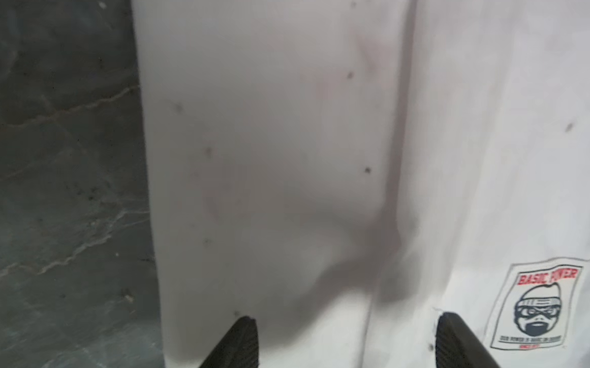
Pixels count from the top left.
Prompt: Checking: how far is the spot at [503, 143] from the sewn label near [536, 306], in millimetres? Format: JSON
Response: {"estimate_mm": 68}

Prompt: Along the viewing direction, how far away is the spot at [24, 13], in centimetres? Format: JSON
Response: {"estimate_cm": 8.8}

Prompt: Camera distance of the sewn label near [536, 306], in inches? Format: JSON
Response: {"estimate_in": 4.8}

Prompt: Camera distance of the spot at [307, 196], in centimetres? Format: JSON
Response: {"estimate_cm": 10.8}

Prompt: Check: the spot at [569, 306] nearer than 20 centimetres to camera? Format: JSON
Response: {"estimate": true}

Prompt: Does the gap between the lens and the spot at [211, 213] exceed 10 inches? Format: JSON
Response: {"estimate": false}

